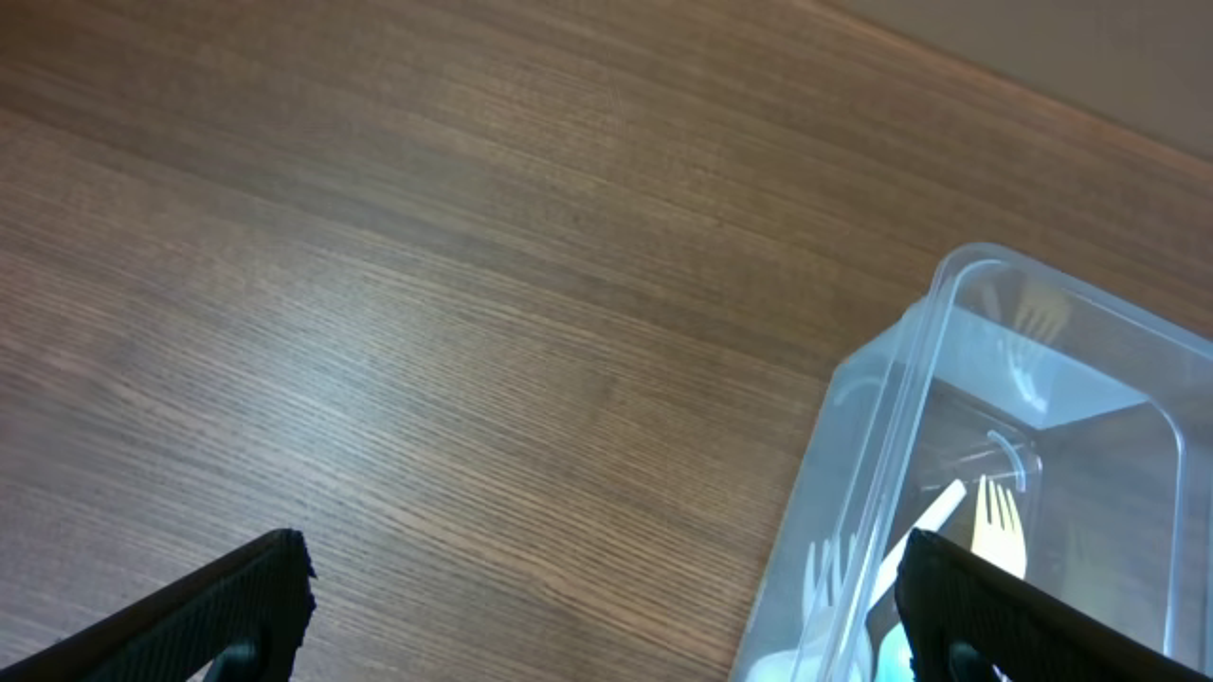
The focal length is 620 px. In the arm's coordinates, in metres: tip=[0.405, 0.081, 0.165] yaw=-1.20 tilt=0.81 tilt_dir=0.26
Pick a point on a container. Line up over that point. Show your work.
Container: at (1030, 387)
Where the gripper would land: (556, 562)
Offset right in the picture ≈ 0.207 m
Offset up in the picture ≈ 0.074 m
Picture right, in the arm's axes = (cos(yaw), sin(yaw)) = (cos(-1.20), sin(-1.20)) = (0.362, -0.932)
Picture up, in the arm's axes = (-sin(yaw), cos(yaw)) = (0.932, 0.362)
Move = offset right · picture right + offset up · picture up = 0.207 · (0.362, -0.932) + 0.074 · (0.932, 0.362) = (0.144, -0.166) m
New position = tip + move = (0.405, 0.081) + (0.144, -0.166) = (0.549, -0.085) m
Distance to move = √(0.144² + (-0.166)²) = 0.220 m
Lined up already (within 0.02 m)? 0.220 ≥ 0.02, so no
